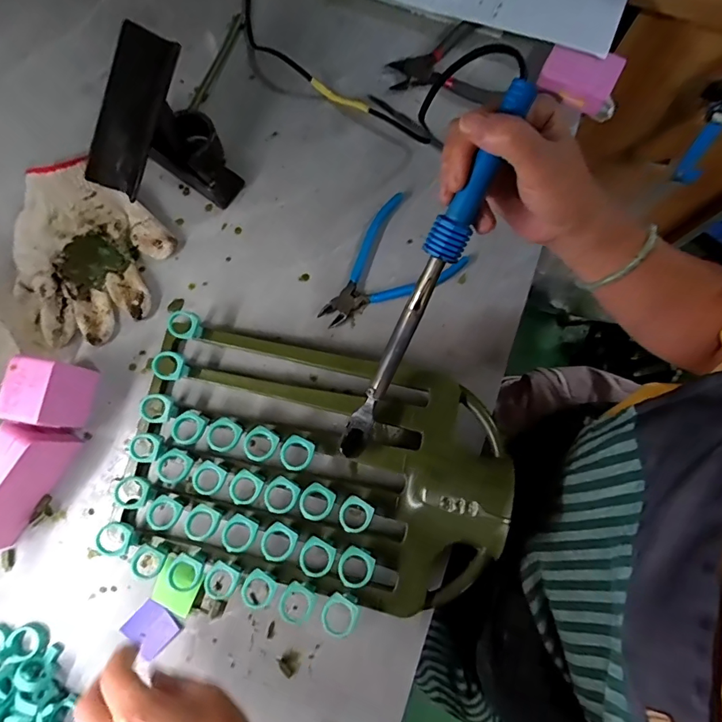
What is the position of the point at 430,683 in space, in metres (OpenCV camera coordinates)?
(0.079, 0.362, 0.508)

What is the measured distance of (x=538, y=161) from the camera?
0.270 meters

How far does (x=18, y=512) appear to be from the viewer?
0.401m

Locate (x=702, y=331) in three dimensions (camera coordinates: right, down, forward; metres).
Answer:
(0.285, -0.024, 0.377)

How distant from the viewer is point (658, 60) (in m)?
0.580

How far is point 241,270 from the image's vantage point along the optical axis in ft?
1.499

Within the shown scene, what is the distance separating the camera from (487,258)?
454mm

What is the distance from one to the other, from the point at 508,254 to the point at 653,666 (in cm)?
34.5

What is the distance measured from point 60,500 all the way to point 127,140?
0.336 meters

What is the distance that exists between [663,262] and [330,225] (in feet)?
0.971

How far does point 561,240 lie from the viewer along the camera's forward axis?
335mm

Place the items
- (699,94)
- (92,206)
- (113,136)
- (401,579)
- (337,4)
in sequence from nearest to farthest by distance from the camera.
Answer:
1. (401,579)
2. (113,136)
3. (92,206)
4. (337,4)
5. (699,94)

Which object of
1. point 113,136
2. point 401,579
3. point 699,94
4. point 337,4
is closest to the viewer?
point 401,579

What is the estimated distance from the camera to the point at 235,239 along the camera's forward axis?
0.465 metres

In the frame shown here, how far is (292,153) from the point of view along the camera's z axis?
1.592 feet

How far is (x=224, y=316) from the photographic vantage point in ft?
1.480

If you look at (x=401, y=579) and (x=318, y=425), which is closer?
(x=401, y=579)

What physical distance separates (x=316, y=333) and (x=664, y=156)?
0.693m

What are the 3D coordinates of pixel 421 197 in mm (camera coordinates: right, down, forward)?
(62, -169, 468)

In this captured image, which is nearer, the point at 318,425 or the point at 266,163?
the point at 318,425

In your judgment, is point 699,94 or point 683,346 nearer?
point 683,346

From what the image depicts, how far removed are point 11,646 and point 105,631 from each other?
7.6 centimetres

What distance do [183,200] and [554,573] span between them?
498mm
